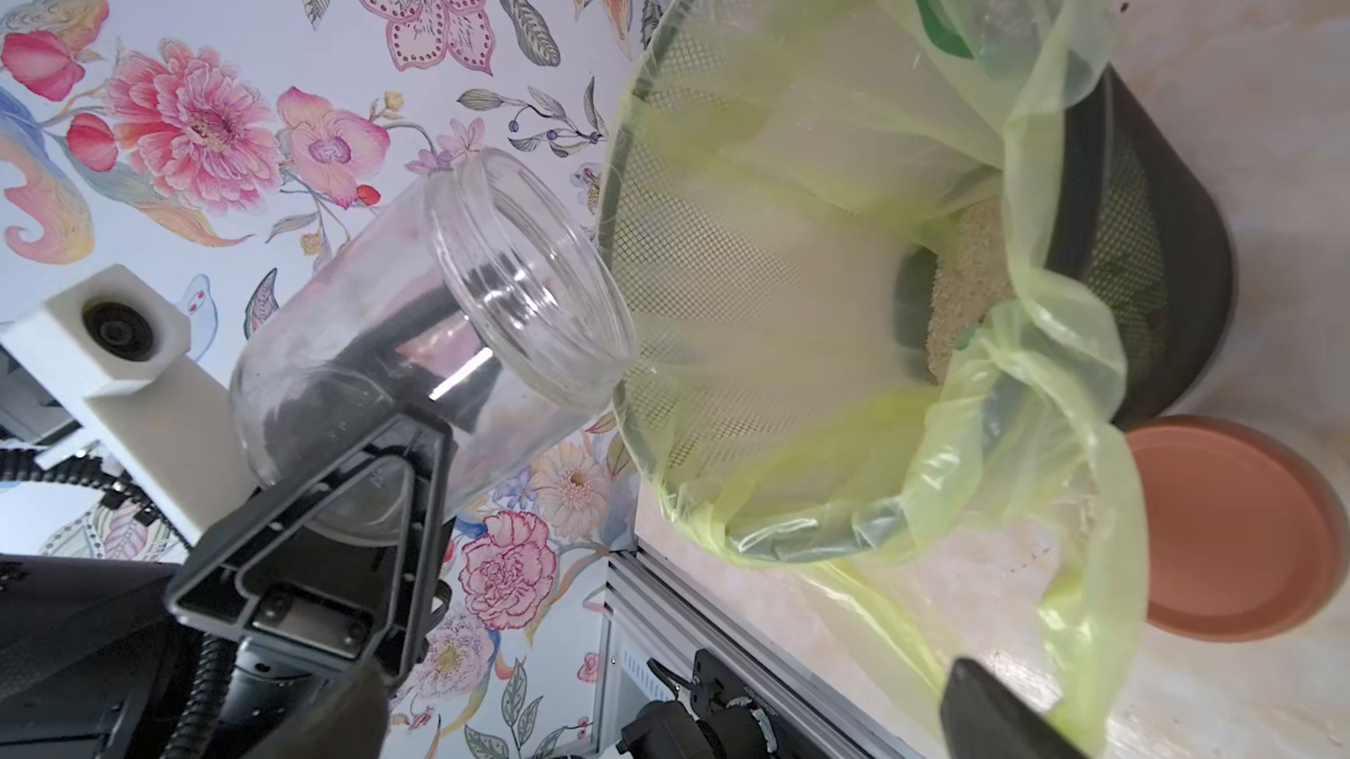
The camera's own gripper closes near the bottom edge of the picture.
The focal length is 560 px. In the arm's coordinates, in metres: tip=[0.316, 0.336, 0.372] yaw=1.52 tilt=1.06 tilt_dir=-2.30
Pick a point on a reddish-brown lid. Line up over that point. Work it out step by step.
Reddish-brown lid: at (1244, 511)
Where the gripper would land: (1213, 532)
Error right in the image ≈ 0.031 m
Error up in the image ≈ 0.019 m
Image right, in the arm's axes = (cos(yaw), sin(yaw)) = (cos(1.52), sin(1.52)) = (0.051, 0.999)
Image up, in the arm's axes = (-sin(yaw), cos(yaw)) = (-0.999, 0.051)
Move = error right × image right + error up × image up = 0.031 × (0.051, 0.999) + 0.019 × (-0.999, 0.051) = (-0.017, 0.032) m
Target = tip + move = (0.316, 0.336) + (-0.017, 0.032) = (0.299, 0.368) m
Distance to move = √((-0.017)² + 0.032²) = 0.036 m
Lined up before the move (within 0.02 m)? 0.036 ≥ 0.02, so no
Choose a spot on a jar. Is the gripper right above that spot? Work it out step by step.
Jar: at (465, 311)
Where the gripper would land: (1213, 532)
Error right in the image ≈ -0.053 m
Error up in the image ≈ 0.069 m
Image right, in the arm's axes = (cos(yaw), sin(yaw)) = (cos(1.52), sin(1.52)) = (0.051, 0.999)
Image up, in the arm's axes = (-sin(yaw), cos(yaw)) = (-0.999, 0.051)
Move = error right × image right + error up × image up = -0.053 × (0.051, 0.999) + 0.069 × (-0.999, 0.051) = (-0.072, -0.049) m
Target = tip + move = (0.316, 0.336) + (-0.072, -0.049) = (0.244, 0.287) m
Distance to move = √((-0.072)² + (-0.049)²) = 0.087 m
Lined up (within 0.02 m)? 0.087 ≥ 0.02, so no
